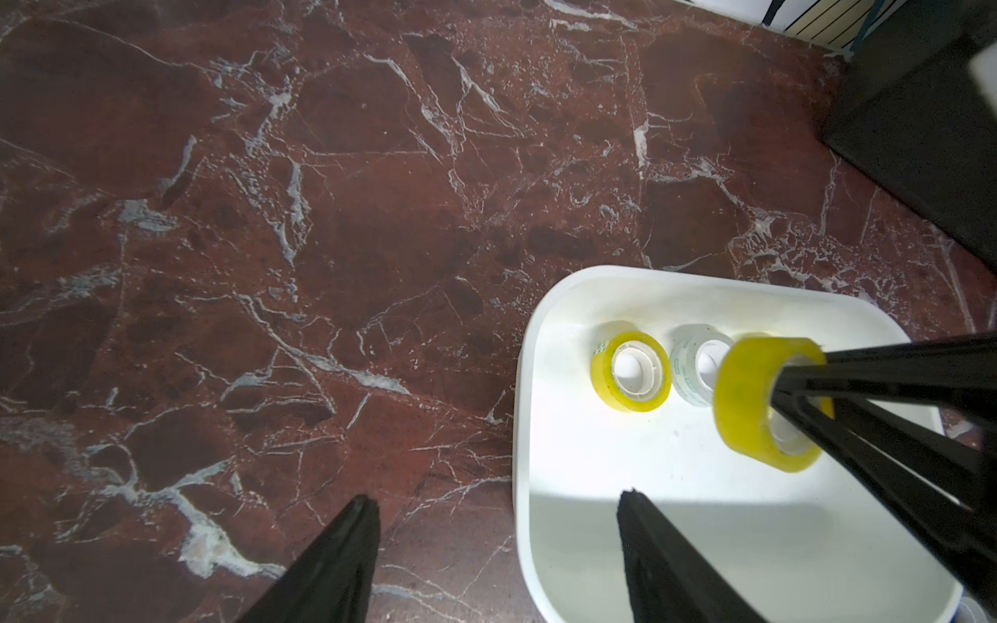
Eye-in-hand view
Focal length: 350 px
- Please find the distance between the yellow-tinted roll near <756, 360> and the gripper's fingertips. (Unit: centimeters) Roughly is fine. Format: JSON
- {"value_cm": 12}
